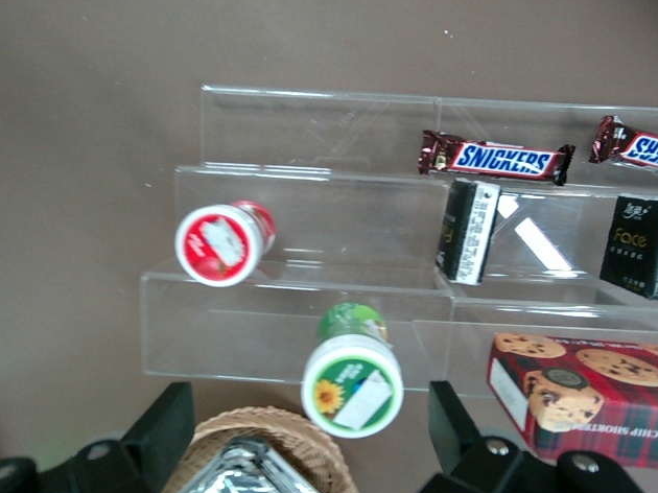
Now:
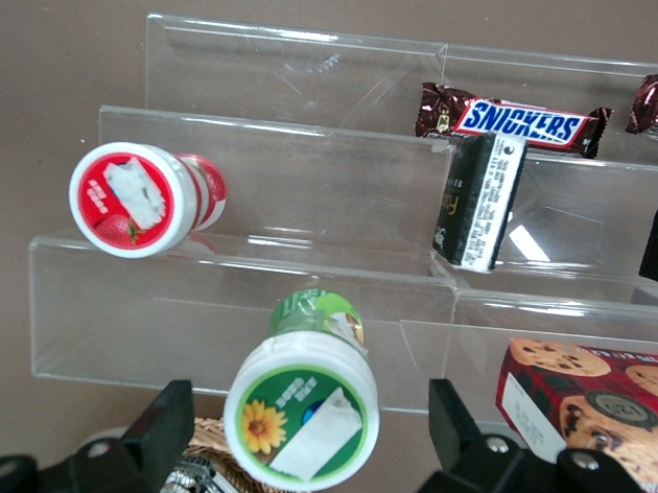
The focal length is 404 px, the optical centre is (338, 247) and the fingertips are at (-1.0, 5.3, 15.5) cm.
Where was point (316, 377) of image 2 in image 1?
[361, 363]
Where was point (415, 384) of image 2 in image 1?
[426, 370]
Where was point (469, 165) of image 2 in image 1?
[459, 205]
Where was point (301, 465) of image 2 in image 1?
[353, 420]
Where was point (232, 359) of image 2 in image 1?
[290, 355]
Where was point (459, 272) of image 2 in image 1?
[455, 284]
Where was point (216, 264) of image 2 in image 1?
[277, 287]
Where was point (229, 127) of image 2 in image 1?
[275, 179]
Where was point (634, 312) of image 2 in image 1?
[591, 310]
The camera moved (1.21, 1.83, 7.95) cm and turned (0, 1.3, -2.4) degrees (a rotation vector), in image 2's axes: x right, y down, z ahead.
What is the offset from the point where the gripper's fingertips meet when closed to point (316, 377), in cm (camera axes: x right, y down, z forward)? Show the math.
In image 1: (361, 363)
Lens distortion: small
Without the rotation = (361, 363) rotated by (0, -1.3, 2.4) degrees = (347, 364)
Shift in x = 347 - 316 = 31 px
Pixels from centre = 347 - 338 = 9 px
Depth = (focal length · move right - pixels from centre · move ahead) / shift = (404 · 1.21 - 9 · 7.95) / 31 = (488.84 - 71.55) / 31 = 417.29 / 31 = 13.5 cm
Right of the camera = (x - centre x) · depth / focal length = (316 - 338) · 13.5 / 404 = -0.7 cm
Down from the camera = (y - centre y) · depth / focal length = (377 - 247) · 13.5 / 404 = 4.3 cm
From the fingertips = (right, down, depth) - fingertips = (-0.7, 4.3, 13.5) - (-1.0, 5.3, 15.5) = (0.3, -1.0, -2.0) cm
Would closing now pinch that exact spot? maybe
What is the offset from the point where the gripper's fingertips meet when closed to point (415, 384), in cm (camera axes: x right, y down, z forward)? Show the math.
In image 1: (426, 370)
Lens distortion: small
Without the rotation = (426, 370) rotated by (0, -1.3, 2.4) degrees = (411, 373)
Shift in y = 373 - 384 = -11 px
Pixels from centre = 373 - 247 = 126 px
Depth = (focal length · move down - pixels from centre · move ahead) / shift = (404 · 1.83 - 126 · 7.95) / (-11) = (739.32 - 1001.7) / (-11) = -262.38 / (-11) = 23.9 cm
Right of the camera = (x - centre x) · depth / focal length = (415 - 338) · 23.9 / 404 = 4.6 cm
Down from the camera = (y - centre y) · depth / focal length = (384 - 247) · 23.9 / 404 = 8.1 cm
From the fingertips = (right, down, depth) - fingertips = (4.6, 8.1, 23.9) - (-1.0, 5.3, 15.5) = (5.6, 2.8, 8.4) cm
Would closing now pinch that exact spot? no
